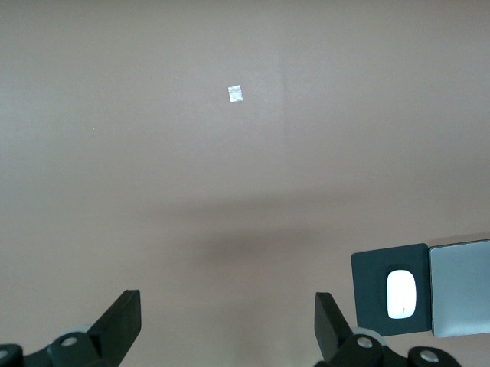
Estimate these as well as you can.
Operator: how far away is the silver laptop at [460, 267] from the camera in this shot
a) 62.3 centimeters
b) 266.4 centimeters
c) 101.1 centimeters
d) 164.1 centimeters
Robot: a
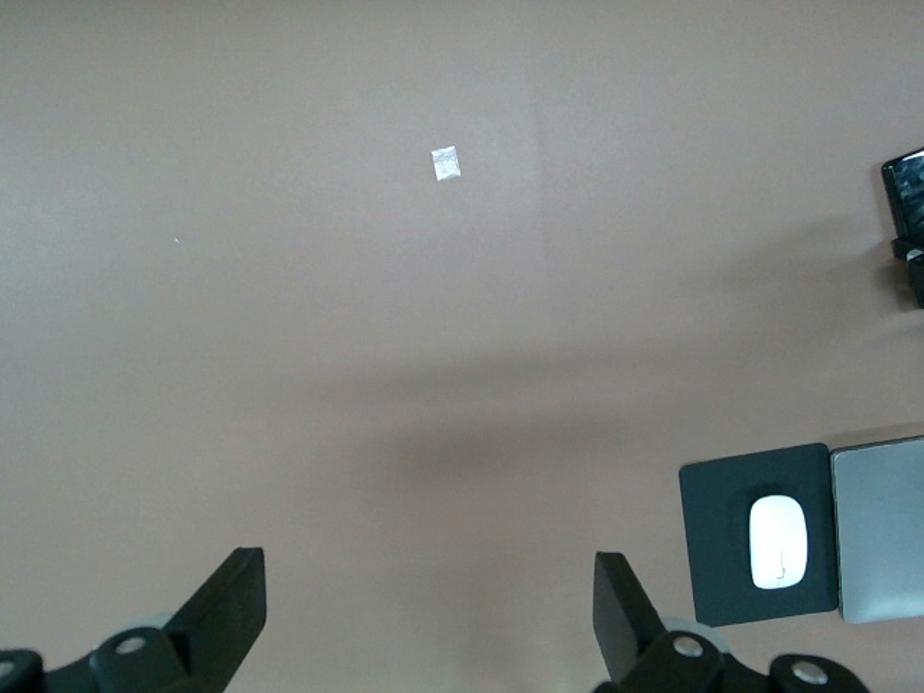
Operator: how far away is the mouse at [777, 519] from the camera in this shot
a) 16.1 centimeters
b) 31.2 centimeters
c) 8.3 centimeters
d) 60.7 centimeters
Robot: d
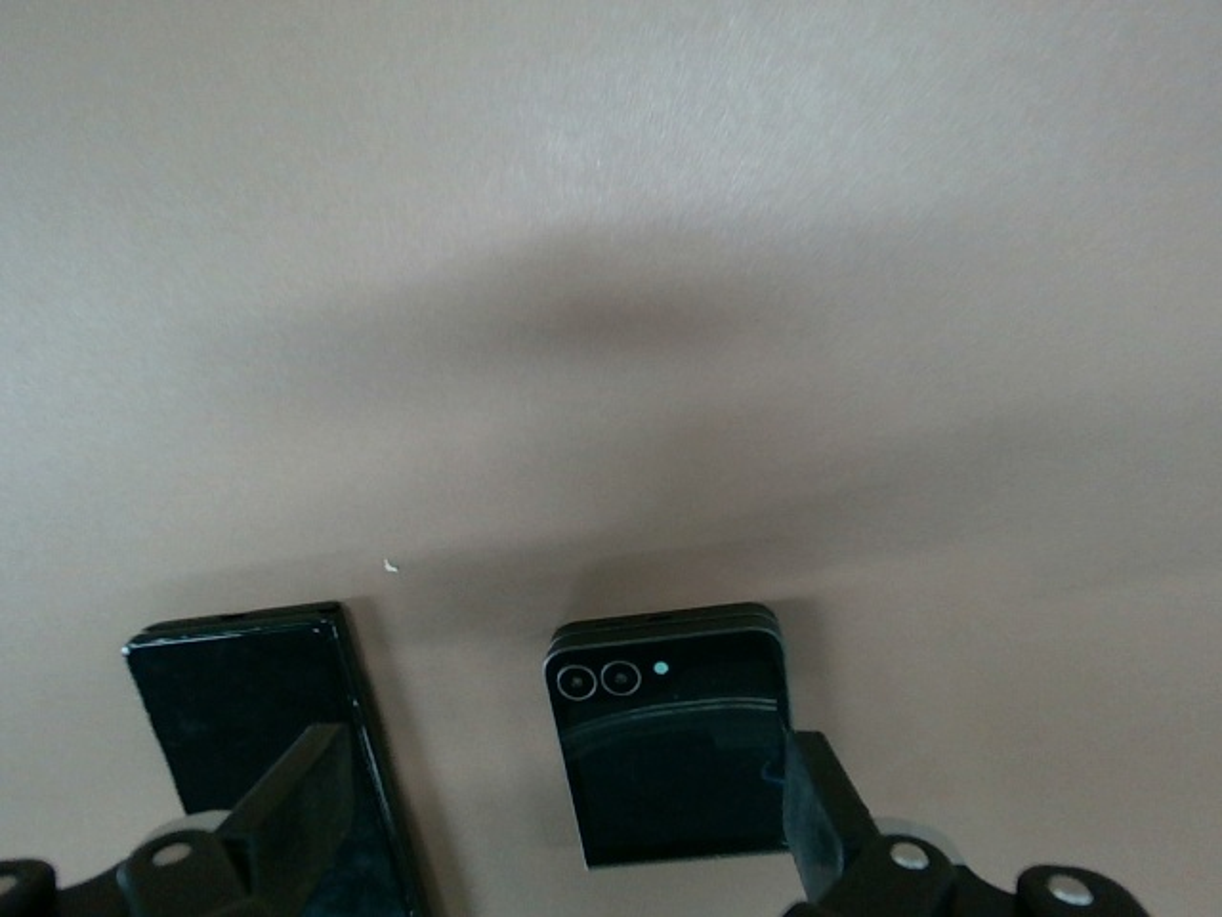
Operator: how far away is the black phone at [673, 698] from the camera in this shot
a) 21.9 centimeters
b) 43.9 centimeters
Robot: a
